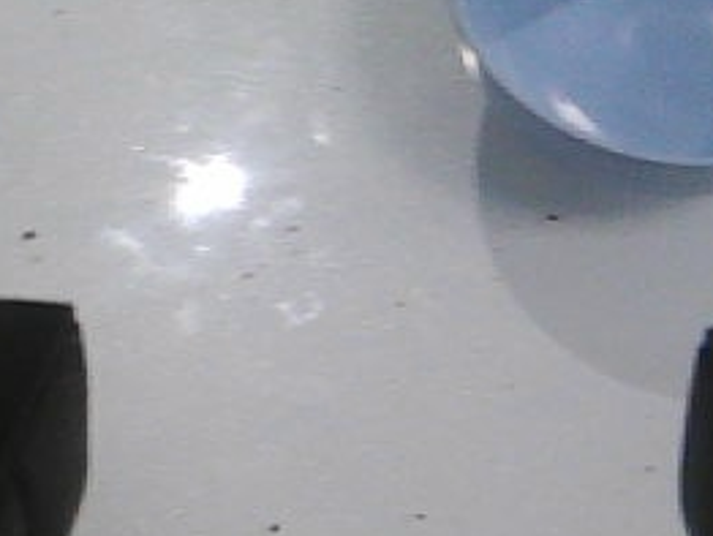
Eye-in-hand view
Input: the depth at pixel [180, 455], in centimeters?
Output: Pixel [180, 455] sits 37.2 cm from the camera.
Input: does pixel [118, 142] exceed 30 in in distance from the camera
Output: No
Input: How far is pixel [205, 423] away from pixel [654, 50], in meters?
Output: In the real scene, pixel [205, 423] and pixel [654, 50] are separated by 0.183 m, point to point.
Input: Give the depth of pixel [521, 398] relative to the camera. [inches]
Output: Pixel [521, 398] has a depth from the camera of 14.8 in.
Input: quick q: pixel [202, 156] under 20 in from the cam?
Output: Yes
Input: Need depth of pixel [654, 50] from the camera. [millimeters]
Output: Pixel [654, 50] lies at roughly 422 mm from the camera.
